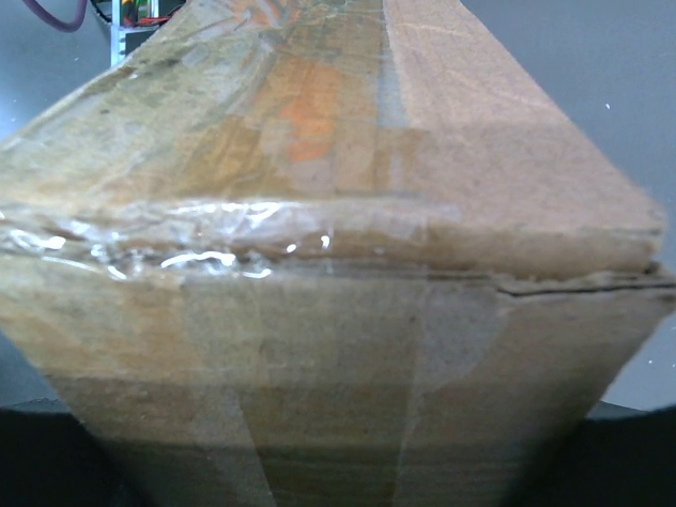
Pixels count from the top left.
* **lens-to-point at (671,113) distance (cm):** 32.9
* **lens-to-point at (496,64) distance (cm):** 8.3
* **farthest of the point at (17,110) and the point at (143,266):** point at (17,110)
* **3D distance between the point at (17,110) and the point at (143,266) (cm):** 44.3
